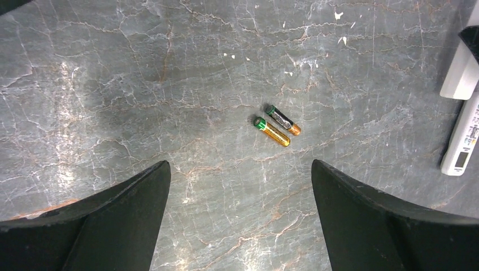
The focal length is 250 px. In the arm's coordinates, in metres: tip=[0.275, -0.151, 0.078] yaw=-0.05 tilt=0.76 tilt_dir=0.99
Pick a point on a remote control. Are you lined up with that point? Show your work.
Remote control: pixel (464, 136)
Spot straight below the gripper: (206, 140)
Offset right in the picture ≈ 0.400 m
Offset up in the picture ≈ -0.040 m
Picture right, in the arm's axes = (cos(yaw), sin(yaw)) = (cos(-0.05), sin(-0.05)) = (0.999, -0.050)
Picture up, in the arm's axes = (-sin(yaw), cos(yaw)) = (0.050, 0.999)
Move = offset right * picture right + offset up * picture up = 0.400 * (0.999, -0.050) + (-0.040) * (0.050, 0.999) = (0.398, -0.060) m
Target = tip + move = (0.275, -0.151) + (0.398, -0.060) = (0.673, -0.211) m
Distance to move = sqrt(0.398^2 + (-0.060)^2) = 0.402 m
Lined up (within 0.02 m)? 0.402 >= 0.02, so no
